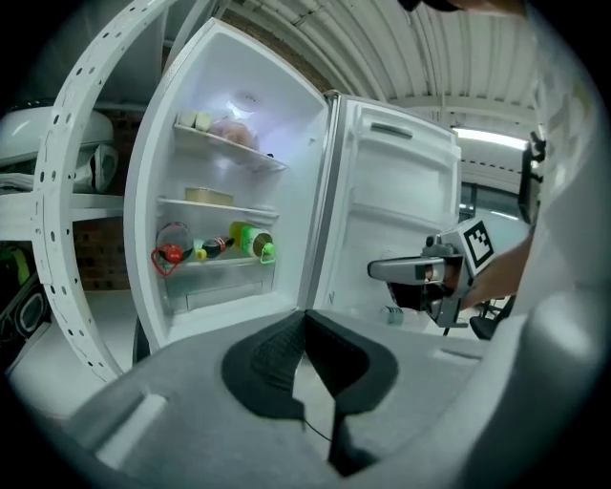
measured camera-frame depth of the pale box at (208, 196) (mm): 362
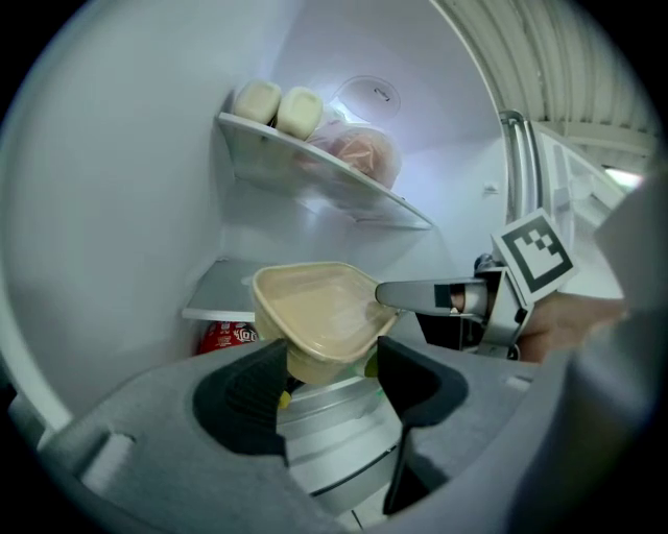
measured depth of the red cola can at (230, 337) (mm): 199
